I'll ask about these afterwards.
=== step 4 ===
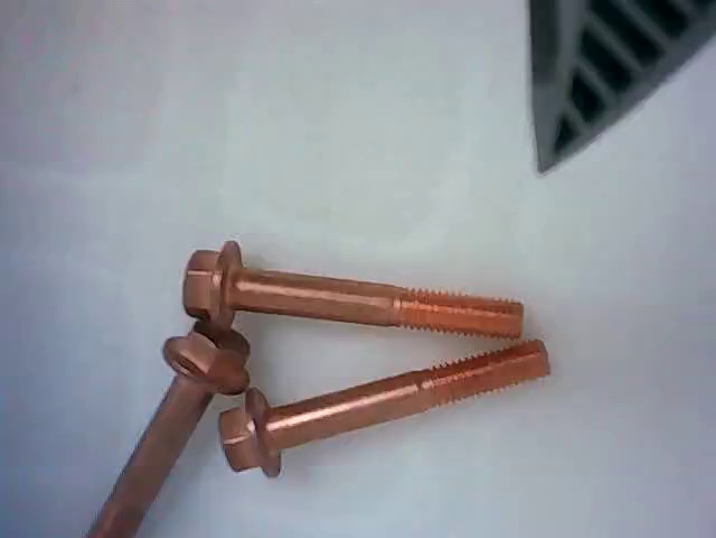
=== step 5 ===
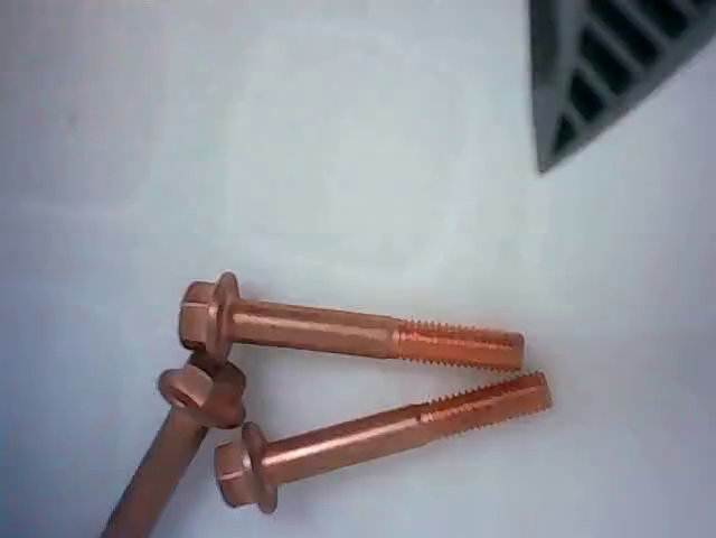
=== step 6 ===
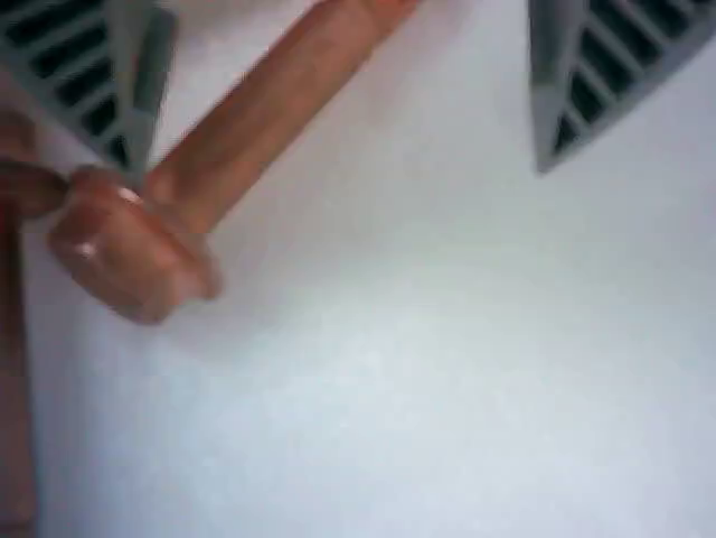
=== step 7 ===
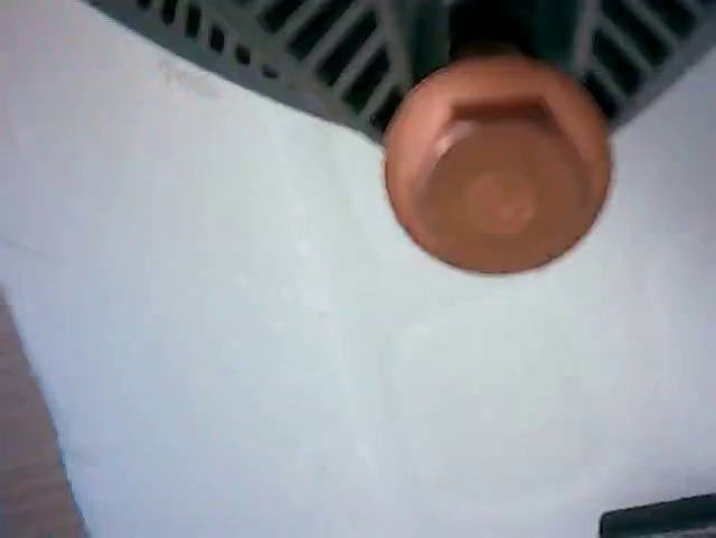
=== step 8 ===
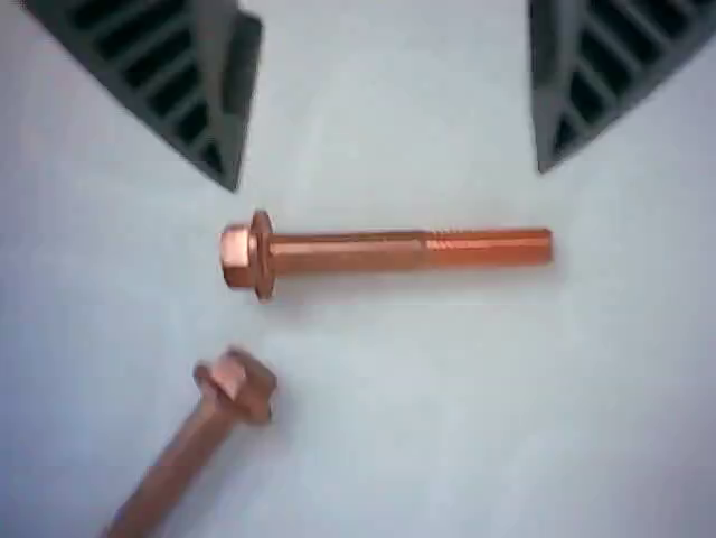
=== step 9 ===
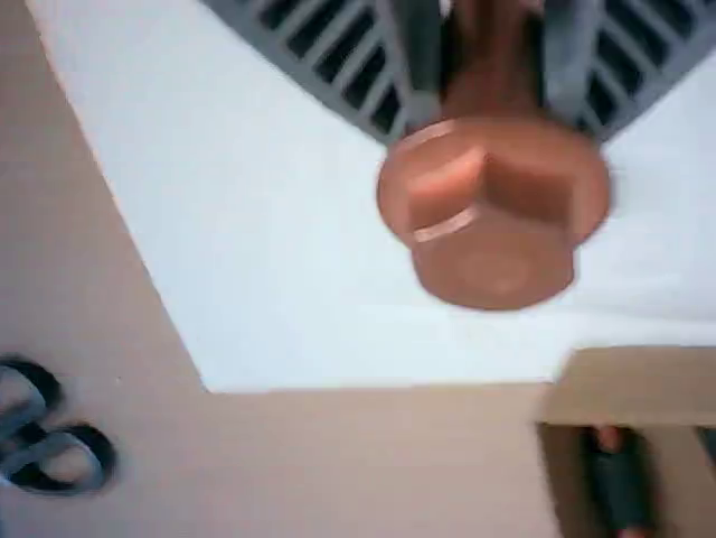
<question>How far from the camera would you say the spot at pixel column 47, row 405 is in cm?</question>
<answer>25.0 cm</answer>
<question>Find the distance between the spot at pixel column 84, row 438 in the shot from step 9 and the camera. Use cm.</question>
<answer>24.9 cm</answer>
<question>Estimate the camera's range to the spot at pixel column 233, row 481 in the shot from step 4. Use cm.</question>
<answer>22.9 cm</answer>
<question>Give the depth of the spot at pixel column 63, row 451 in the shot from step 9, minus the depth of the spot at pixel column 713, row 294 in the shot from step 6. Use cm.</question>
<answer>10.8 cm</answer>
